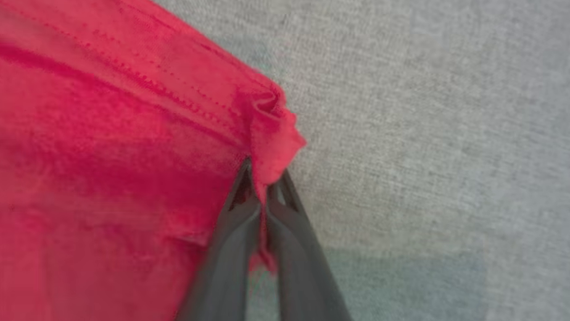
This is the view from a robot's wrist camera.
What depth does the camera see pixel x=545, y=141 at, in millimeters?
95 mm
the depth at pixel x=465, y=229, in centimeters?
9.5 cm
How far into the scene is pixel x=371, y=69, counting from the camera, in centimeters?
8.1 cm
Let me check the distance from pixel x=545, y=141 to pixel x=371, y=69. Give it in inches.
2.3 in
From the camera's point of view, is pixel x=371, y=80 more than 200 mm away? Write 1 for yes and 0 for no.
0
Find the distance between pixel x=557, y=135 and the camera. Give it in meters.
0.095 m
